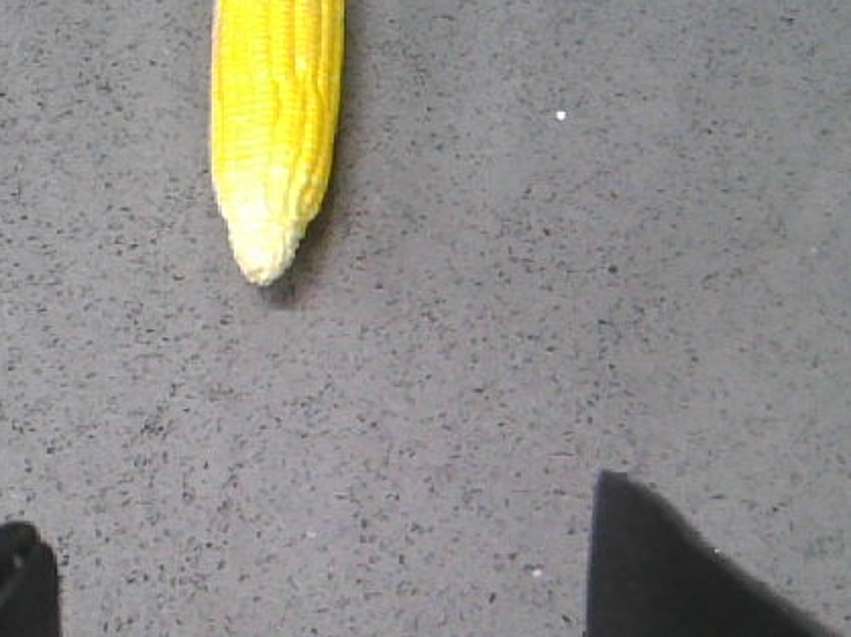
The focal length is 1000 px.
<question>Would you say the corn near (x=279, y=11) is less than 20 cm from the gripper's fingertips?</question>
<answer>No.</answer>
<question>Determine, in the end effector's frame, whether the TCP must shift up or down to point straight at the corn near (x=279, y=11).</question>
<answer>Up.</answer>
